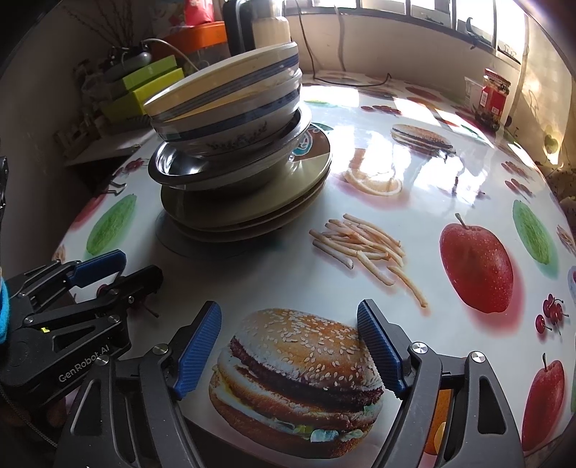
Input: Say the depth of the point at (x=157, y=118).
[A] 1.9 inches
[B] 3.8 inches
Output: [B] 3.8 inches
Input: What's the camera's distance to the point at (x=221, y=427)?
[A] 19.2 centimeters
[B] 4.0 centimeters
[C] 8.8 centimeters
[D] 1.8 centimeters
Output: [C] 8.8 centimeters
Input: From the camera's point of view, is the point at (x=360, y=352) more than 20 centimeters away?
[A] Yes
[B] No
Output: [B] No
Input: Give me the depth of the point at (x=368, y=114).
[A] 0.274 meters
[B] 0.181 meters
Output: [A] 0.274 meters
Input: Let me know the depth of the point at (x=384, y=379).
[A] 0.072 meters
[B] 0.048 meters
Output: [A] 0.072 meters
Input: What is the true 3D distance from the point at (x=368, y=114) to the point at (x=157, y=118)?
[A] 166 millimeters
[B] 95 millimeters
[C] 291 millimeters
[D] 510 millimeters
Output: [C] 291 millimeters
